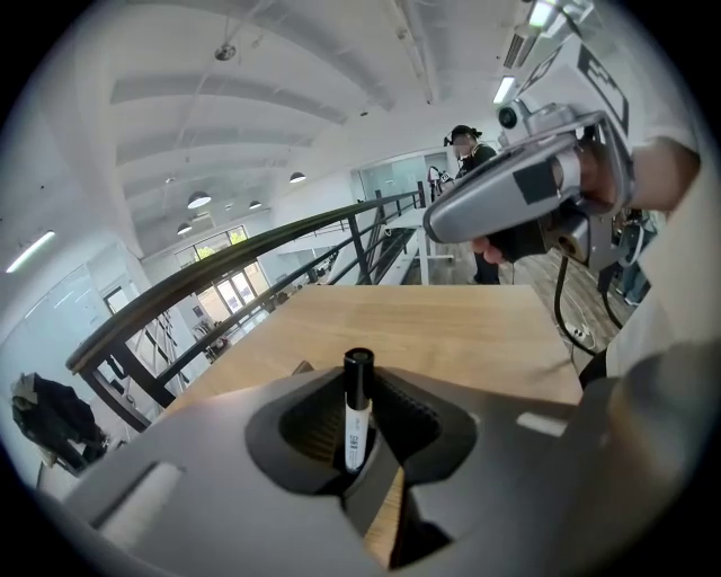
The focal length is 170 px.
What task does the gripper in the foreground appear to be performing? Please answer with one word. Grasping
The black cap seen at (358, 378) or pixel (445, 262): which one is nearer the camera? The black cap seen at (358, 378).
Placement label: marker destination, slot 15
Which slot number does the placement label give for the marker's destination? The label gives slot 15 as the destination.
Looking at this photo, what's the depth of pixel (325, 363)? A rough figure will do. 1 foot.
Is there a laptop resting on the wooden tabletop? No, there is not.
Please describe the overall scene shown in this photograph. The photograph is a wide, fisheye view of a bright indoor space with a white ceiling, hanging lamps and a dark railing beside a wooden table. In the foreground, a gripper holds a black and white marker, while a person at the right holds a grey hand-held device. Another person wearing dark clothing stands in the background.
